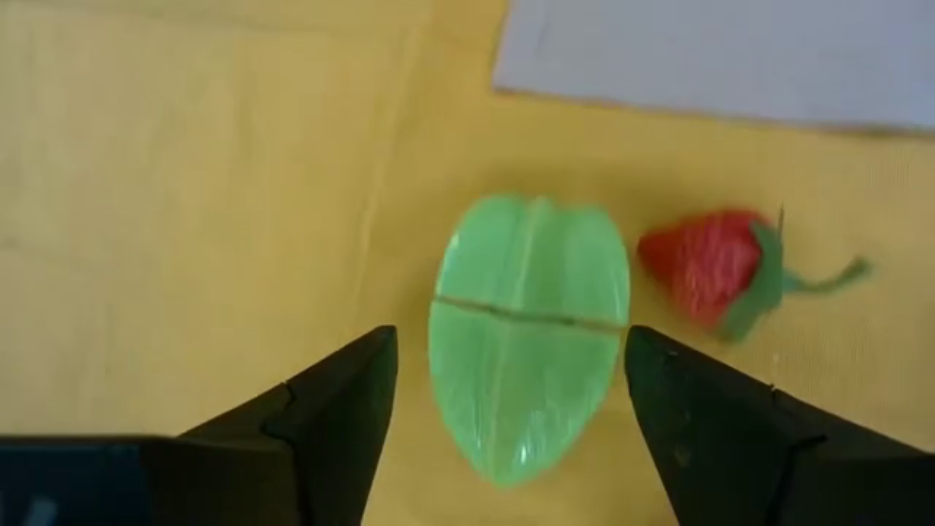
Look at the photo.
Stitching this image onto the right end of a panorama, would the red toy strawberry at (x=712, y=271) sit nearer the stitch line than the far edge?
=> No.
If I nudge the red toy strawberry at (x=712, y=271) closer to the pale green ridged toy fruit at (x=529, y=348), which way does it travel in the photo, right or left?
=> Left.
